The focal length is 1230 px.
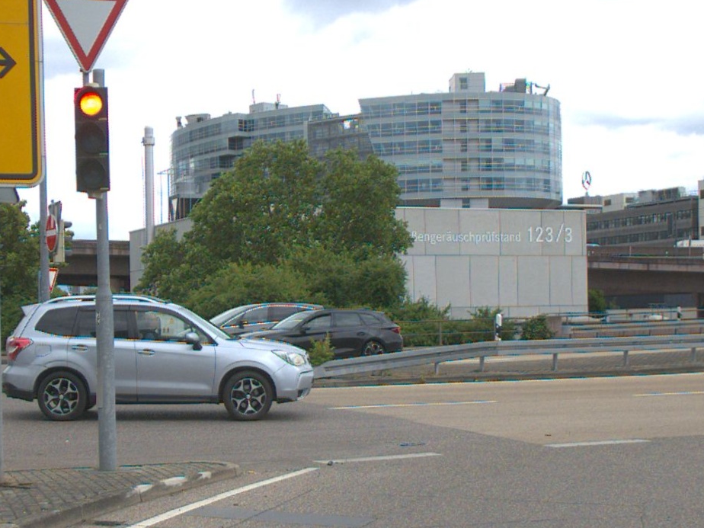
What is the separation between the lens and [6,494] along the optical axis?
30.2ft

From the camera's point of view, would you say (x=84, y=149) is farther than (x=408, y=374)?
No

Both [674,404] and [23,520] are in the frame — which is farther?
[674,404]

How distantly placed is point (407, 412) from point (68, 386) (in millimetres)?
5089

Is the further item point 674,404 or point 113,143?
point 674,404

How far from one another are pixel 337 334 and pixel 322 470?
19.6 metres

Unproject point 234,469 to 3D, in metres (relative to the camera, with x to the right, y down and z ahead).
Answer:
(-1.10, 1.84, 11.42)

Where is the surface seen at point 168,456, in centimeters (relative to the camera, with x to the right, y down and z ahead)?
(-201, 201, 1328)

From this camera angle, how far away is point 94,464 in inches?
494

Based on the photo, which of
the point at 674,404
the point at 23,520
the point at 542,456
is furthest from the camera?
the point at 674,404

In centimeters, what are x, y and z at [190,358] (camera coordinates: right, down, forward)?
(-228, 126, 1719)

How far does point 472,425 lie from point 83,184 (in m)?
7.64

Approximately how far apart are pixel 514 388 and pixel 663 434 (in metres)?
8.56

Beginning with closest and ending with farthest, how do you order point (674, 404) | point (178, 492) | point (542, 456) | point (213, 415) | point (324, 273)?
point (178, 492)
point (542, 456)
point (213, 415)
point (674, 404)
point (324, 273)

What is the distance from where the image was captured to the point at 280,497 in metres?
9.98

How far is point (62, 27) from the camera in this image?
1055 centimetres

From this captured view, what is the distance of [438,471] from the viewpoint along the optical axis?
1193 centimetres

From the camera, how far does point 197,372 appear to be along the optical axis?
17216 millimetres

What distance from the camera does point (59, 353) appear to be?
56.1 ft

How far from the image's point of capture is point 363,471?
1204 centimetres

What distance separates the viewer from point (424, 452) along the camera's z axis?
44.5ft

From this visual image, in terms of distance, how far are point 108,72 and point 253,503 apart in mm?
3807

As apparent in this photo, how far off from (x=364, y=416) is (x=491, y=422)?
1973 millimetres
